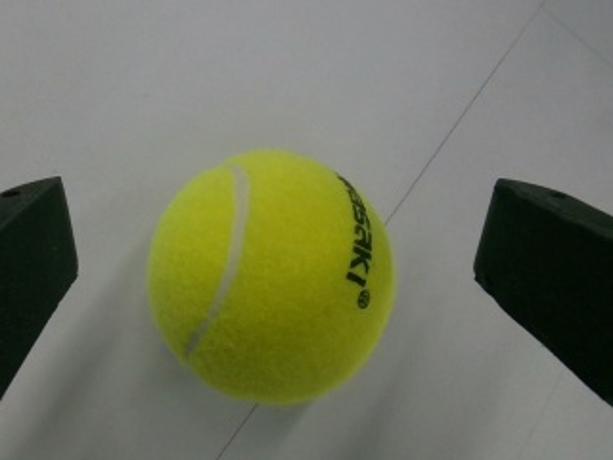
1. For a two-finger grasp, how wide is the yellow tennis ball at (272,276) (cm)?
5.7 centimeters.
